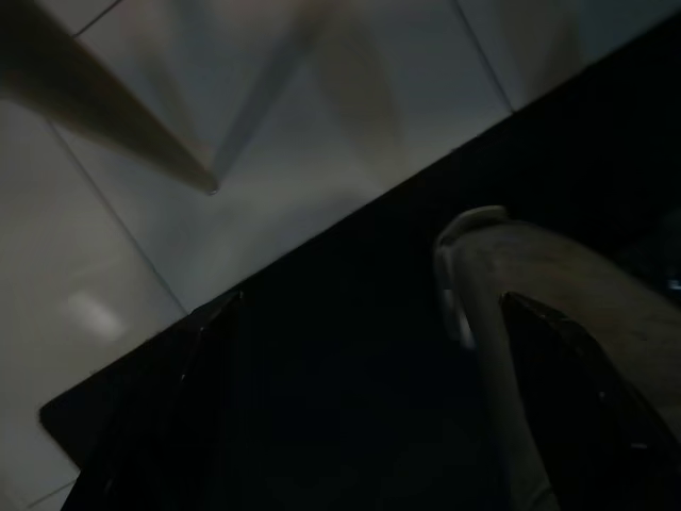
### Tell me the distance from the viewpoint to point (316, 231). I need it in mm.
It's roughly 463 millimeters from the lens.

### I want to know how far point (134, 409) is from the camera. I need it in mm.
I'd estimate 69 millimeters.

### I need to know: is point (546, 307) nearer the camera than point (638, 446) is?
no

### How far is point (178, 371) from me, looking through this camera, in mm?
I'd estimate 75 millimeters.

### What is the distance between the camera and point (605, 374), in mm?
It's 74 millimeters away.

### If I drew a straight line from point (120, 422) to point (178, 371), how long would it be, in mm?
~12 millimeters

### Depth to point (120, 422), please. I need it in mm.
It's 67 millimeters away.

